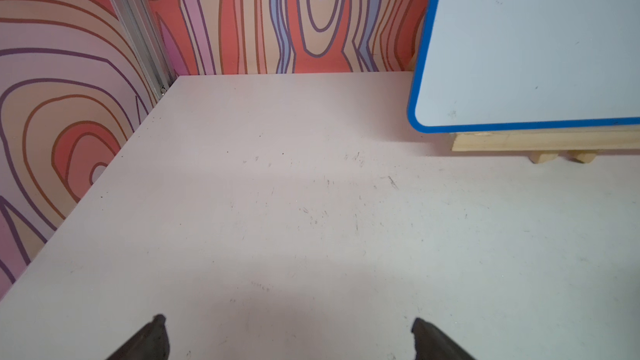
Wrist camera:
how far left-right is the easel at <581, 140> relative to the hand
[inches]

For the easel at <581, 140>: 9.0 inches to the right.

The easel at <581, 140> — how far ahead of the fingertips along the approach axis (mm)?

Roughly 132 millimetres.

